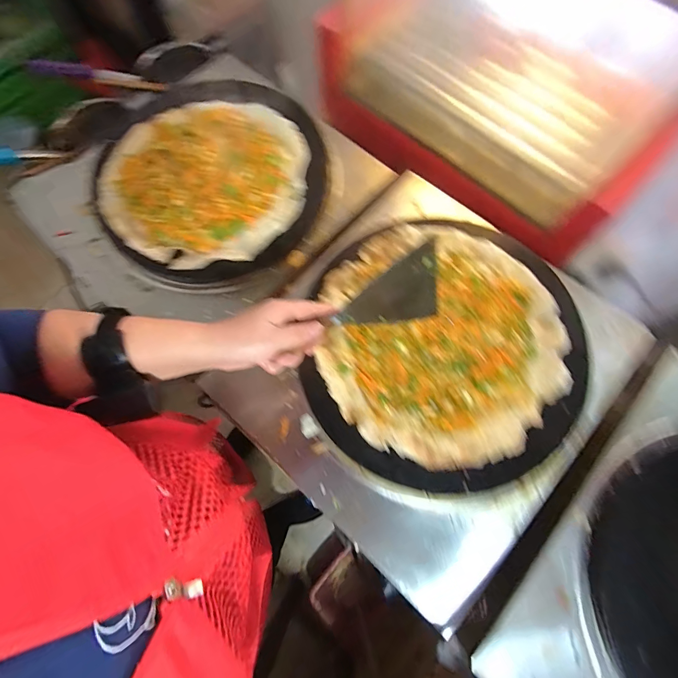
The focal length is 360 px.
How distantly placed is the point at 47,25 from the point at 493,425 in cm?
218.8

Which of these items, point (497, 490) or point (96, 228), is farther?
point (96, 228)

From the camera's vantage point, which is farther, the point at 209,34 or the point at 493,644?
the point at 209,34

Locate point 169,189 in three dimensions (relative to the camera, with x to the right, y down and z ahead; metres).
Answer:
(-0.271, -0.241, 0.573)

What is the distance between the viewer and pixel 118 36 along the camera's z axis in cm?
155.6

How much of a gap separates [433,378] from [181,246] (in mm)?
421

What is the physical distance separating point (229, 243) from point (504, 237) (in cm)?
41.6

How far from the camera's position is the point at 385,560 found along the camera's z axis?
1.449 ft

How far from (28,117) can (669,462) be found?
86.00 inches

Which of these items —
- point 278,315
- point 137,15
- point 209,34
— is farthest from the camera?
point 137,15

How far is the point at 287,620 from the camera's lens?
3.004ft

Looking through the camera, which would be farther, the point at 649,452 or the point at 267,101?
the point at 267,101

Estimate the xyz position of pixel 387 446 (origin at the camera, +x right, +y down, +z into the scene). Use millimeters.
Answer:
(60, 133, 442)

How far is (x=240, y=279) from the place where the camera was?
0.57 m

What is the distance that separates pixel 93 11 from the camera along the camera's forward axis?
147.1 cm

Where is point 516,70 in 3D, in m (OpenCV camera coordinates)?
(0.289, -0.439, 0.584)

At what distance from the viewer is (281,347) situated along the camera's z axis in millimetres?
361

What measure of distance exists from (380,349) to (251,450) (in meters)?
0.88

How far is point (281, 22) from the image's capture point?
1295 millimetres

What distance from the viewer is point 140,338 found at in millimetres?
337

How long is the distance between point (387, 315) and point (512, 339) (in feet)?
0.62

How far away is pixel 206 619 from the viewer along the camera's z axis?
25.1 centimetres

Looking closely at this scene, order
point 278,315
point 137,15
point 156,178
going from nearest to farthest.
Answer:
point 278,315 < point 156,178 < point 137,15
